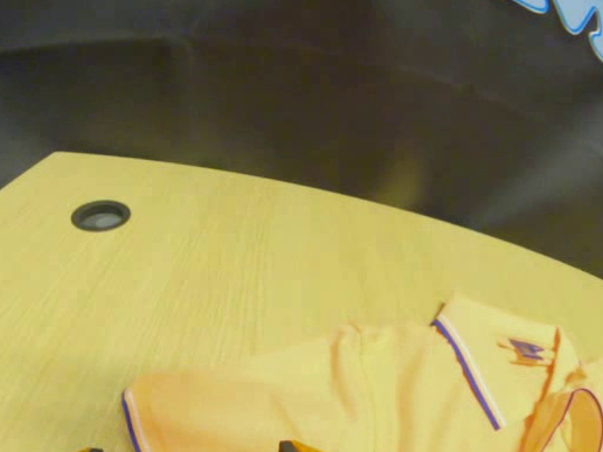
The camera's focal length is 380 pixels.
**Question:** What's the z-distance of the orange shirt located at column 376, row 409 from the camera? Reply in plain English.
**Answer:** The orange shirt located at column 376, row 409 lies at roughly 18.9cm from the camera.

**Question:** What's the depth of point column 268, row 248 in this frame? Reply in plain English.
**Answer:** In camera coordinates, point column 268, row 248 has a depth of 31.3cm.

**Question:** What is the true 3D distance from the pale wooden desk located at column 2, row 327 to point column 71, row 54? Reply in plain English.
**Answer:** The pale wooden desk located at column 2, row 327 and point column 71, row 54 are 36.7cm apart.

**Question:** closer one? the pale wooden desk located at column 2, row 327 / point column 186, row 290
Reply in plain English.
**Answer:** Checking the pale wooden desk located at column 2, row 327 against point column 186, row 290, the one with less depth is the pale wooden desk located at column 2, row 327.

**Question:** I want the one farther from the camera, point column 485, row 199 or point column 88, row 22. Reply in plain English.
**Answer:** In terms of distance to the camera, between point column 485, row 199 and point column 88, row 22 the larger belongs to point column 485, row 199.

